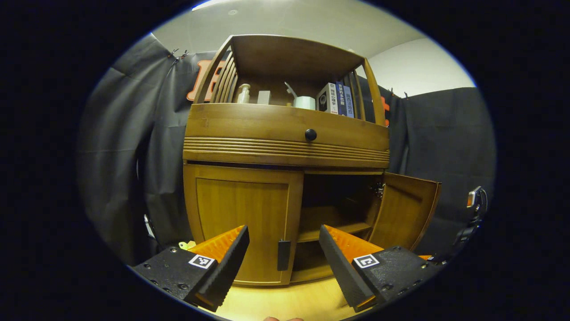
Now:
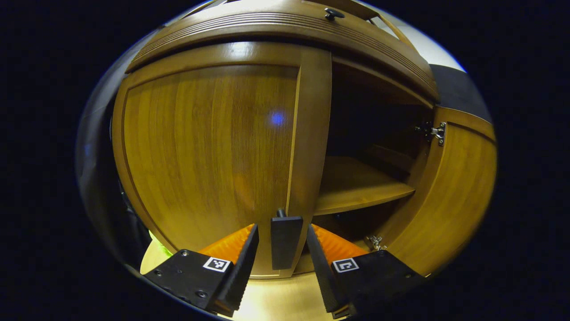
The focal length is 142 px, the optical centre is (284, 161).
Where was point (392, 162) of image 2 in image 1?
[356, 208]
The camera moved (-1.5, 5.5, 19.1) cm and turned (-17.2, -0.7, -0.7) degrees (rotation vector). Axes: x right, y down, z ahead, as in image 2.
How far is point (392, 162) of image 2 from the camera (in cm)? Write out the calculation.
Match in image 1: (356, 208)
Lens distortion: too large to triangulate
Depth by eye ≈ 29.7 cm
